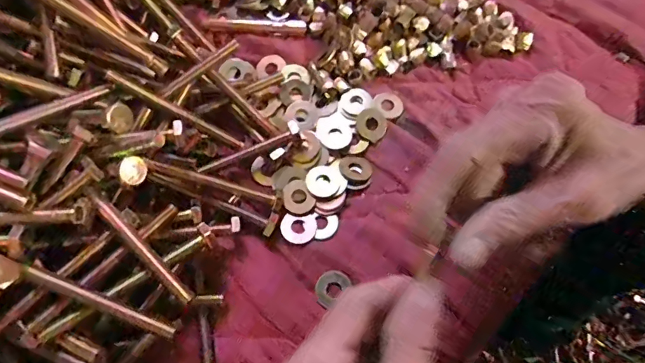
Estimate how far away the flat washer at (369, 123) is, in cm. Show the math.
Edges: (371, 107), (371, 142)
True size ≈ 2.7 cm
Apparent size = 142 − 107 = 35 px
Focal length ≈ 450 px
Distance = focal length × true size / apparent size = 450 × 2.7 / 35 = 34.7 cm
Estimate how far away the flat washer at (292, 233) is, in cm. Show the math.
Edges: (279, 228), (317, 228)
True size ≈ 2.6 cm
Apparent size = 317 − 279 = 38 px
Distance = focal length × true size / apparent size = 450 × 2.6 / 38 = 30.8 cm
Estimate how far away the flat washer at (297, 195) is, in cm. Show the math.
Edges: (298, 179), (298, 215)
True size ≈ 2.6 cm
Apparent size = 215 − 179 = 36 px
Distance = focal length × true size / apparent size = 450 × 2.6 / 36 = 32.5 cm
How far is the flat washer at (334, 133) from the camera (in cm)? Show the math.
Edges: (315, 131), (353, 131)
True size ≈ 2.9 cm
Apparent size = 353 − 315 = 38 px
Distance = focal length × true size / apparent size = 450 × 2.9 / 38 = 34.3 cm
